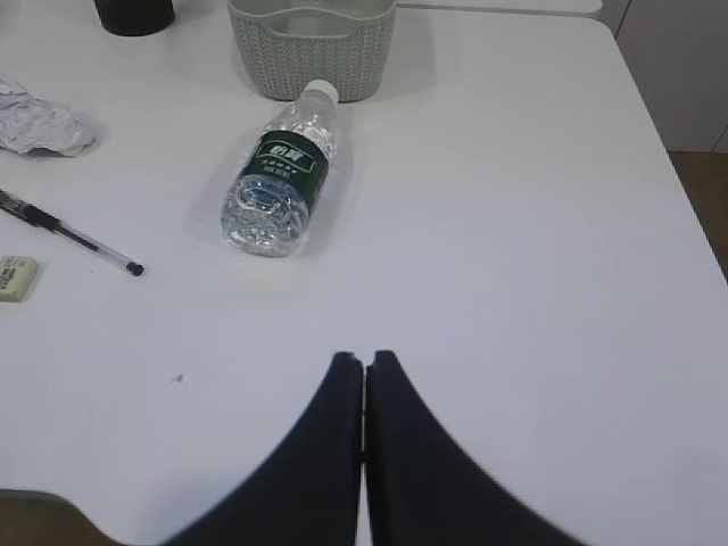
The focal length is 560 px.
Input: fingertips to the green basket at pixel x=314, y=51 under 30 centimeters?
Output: no
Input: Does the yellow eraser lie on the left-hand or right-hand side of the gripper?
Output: left
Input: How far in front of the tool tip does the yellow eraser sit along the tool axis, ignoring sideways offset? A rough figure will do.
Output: 26 centimeters
